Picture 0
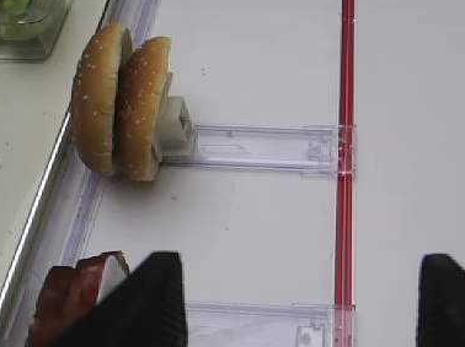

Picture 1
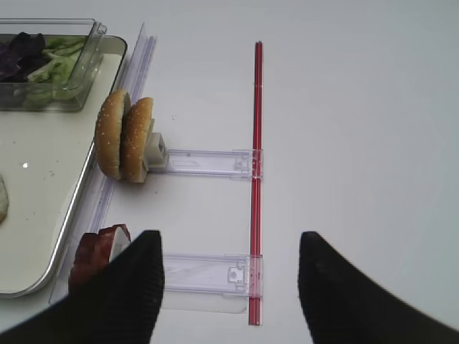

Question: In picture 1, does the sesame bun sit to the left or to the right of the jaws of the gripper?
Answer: left

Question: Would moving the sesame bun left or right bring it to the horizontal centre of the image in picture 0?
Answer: right

